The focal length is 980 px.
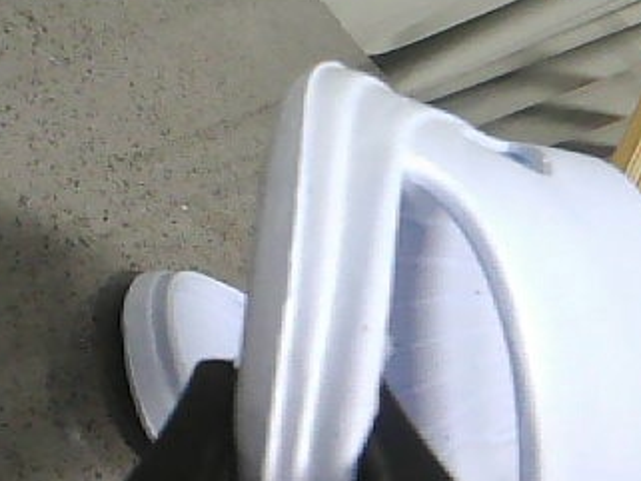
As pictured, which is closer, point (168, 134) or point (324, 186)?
point (324, 186)

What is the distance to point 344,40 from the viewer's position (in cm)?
87.5

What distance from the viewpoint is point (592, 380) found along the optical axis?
13.9 centimetres

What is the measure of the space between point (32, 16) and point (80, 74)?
0.033 meters

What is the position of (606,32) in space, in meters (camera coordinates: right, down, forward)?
(0.300, -0.219, 1.034)

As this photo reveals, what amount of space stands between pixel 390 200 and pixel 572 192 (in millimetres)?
59

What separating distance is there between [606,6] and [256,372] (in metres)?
0.957

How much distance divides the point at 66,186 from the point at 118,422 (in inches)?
3.64

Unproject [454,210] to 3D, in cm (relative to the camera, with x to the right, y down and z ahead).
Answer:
(1.7, -0.4, 12.8)

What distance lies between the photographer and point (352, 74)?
0.117 meters

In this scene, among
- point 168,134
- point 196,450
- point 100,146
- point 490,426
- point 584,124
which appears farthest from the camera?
point 584,124

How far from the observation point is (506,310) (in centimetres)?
13.0

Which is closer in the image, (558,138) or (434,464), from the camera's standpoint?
(434,464)

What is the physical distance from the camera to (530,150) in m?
0.156

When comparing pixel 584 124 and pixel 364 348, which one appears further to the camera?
pixel 584 124

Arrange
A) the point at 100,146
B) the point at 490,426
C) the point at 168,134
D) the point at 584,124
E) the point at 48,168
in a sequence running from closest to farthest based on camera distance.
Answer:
1. the point at 490,426
2. the point at 48,168
3. the point at 100,146
4. the point at 168,134
5. the point at 584,124

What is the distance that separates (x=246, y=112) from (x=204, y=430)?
0.507 m

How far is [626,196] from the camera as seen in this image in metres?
0.169

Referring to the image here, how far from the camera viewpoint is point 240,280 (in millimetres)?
503

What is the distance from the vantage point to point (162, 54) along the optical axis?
19.84 inches

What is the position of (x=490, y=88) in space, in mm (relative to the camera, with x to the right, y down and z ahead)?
(197, -176, 1137)

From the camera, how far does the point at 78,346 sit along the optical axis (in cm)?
35.9

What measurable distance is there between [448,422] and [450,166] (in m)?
0.057
